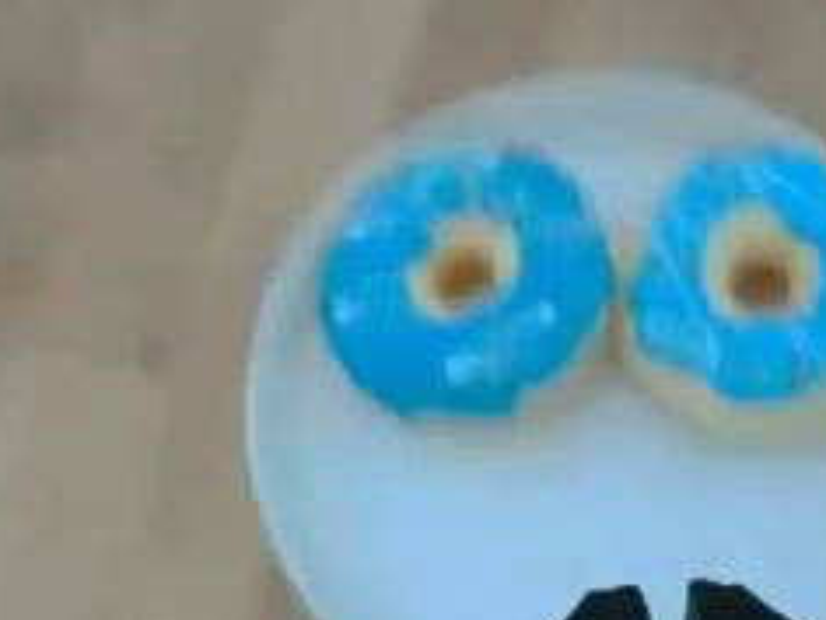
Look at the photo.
(1) I need the width of the tiny blue donut seen at column 463, row 267. [centimetres]
Solution: 8.1 centimeters
(2) Straight-line distance, the white plate seen at column 449, row 530 to the tiny blue donut seen at column 463, row 267? [centimetres]
Solution: 7.3 centimeters
(3) Looking at this photo, what's the depth of the tiny blue donut seen at column 463, row 267? [centimetres]
Solution: 31.4 centimeters
